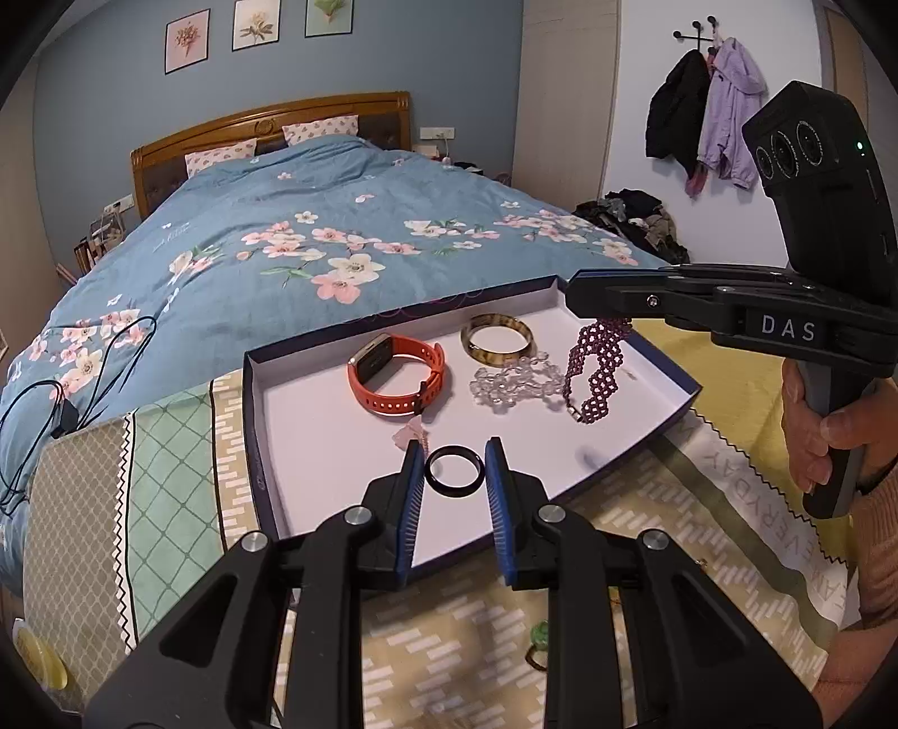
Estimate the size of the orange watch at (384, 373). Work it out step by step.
Actual size ≈ 6.6 cm
Edges: (347, 366), (442, 384)
Apparent size = √((442 - 347)² + (384 - 366)²) = 97 px
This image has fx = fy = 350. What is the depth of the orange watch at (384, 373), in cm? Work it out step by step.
Depth = focal length · actual size / apparent size = 350 · 6.6 / 97 = 23.8 cm
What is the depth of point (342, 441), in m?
0.208
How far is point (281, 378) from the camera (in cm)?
24.3
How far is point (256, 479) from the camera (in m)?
0.152
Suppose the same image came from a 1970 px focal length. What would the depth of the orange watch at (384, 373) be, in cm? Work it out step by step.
Depth = focal length · actual size / apparent size = 1970 · 6.6 / 97 = 134.0 cm
